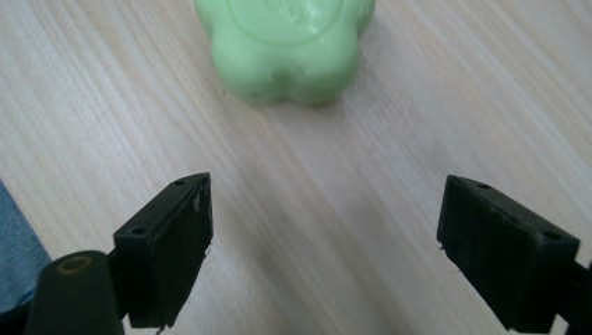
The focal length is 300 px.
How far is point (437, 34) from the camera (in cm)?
13.4
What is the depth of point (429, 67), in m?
0.133
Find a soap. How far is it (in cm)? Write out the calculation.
Location: (286, 42)
Edges: (211, 52), (358, 52)
Size in the image = 358 - 211 = 147 px
Actual size ≈ 4.8 cm
Depth = focal length · actual size / size in the image = 300 · 4.8 / 147 = 9.8 cm
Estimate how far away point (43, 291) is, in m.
0.053
